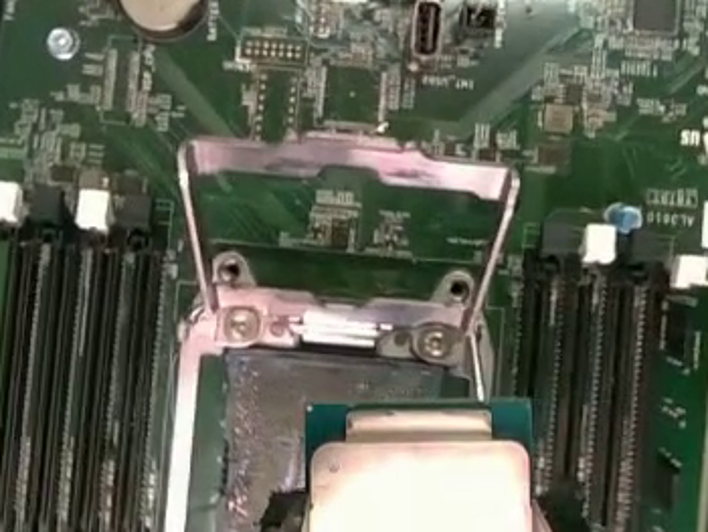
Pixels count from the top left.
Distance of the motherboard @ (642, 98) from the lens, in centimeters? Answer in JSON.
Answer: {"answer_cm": 19.6}
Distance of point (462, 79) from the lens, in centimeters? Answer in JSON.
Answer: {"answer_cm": 19.6}
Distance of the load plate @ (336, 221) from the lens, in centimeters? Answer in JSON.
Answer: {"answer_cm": 19.8}
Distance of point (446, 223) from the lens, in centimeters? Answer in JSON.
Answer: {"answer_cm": 19.8}
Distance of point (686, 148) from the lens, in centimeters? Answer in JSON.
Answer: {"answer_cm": 19.7}
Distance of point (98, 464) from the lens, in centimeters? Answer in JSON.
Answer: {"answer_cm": 20.0}
